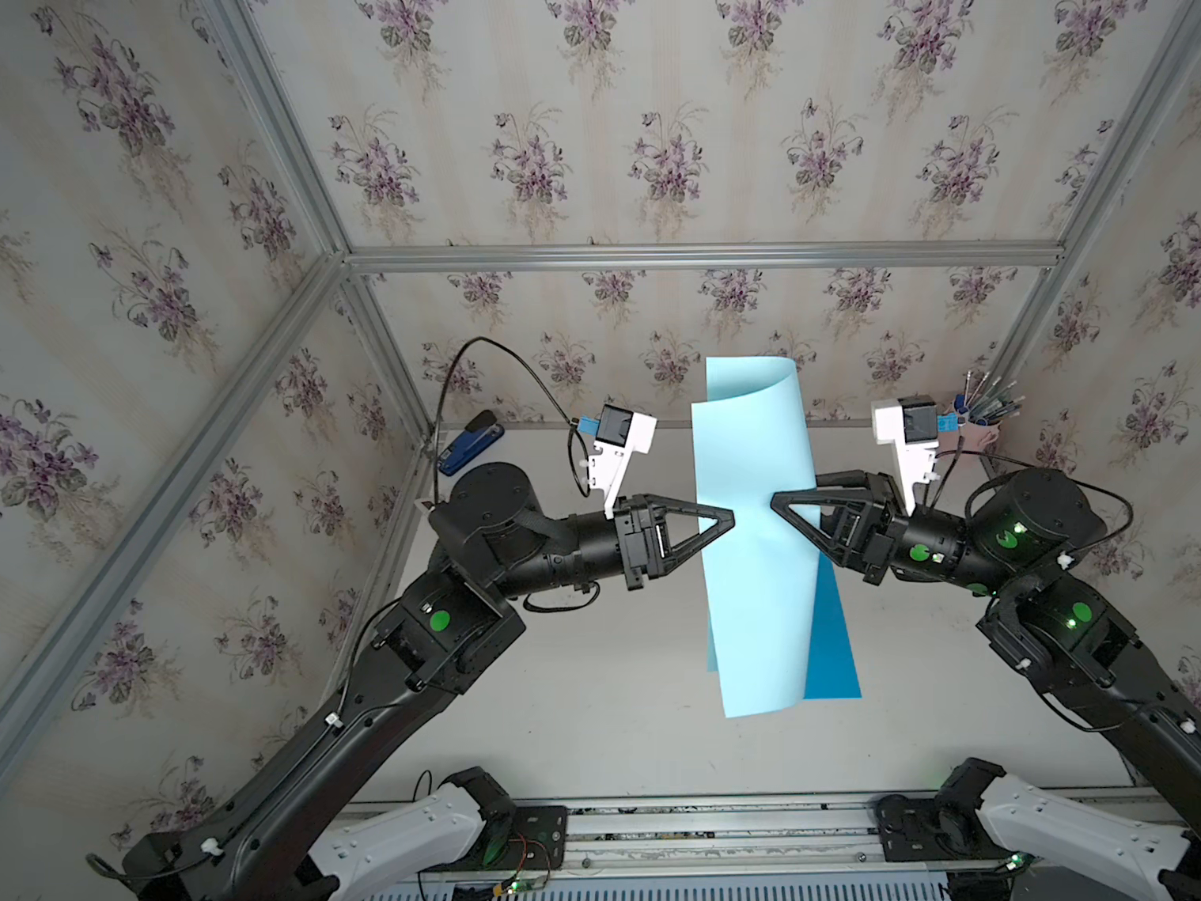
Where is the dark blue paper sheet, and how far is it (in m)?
(831, 669), 0.894 m
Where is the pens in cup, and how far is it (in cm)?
(985, 403), 113.1 cm
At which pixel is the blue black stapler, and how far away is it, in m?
(483, 431), 1.169 m
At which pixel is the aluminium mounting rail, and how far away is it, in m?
(836, 838), 0.761 m
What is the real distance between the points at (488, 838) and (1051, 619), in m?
0.609
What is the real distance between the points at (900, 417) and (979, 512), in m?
0.096
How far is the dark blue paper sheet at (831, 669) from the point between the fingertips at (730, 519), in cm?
50.5
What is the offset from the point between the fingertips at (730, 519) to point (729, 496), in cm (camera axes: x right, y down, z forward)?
-0.1, -2.0, 0.0
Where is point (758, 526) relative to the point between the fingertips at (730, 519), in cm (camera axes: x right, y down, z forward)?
2.4, 0.6, 0.2
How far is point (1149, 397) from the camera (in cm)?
84.1
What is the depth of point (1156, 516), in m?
0.841
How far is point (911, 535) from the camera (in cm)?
46.9
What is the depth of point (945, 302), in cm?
107.4
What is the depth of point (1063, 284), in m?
0.998
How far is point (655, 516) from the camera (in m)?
0.473
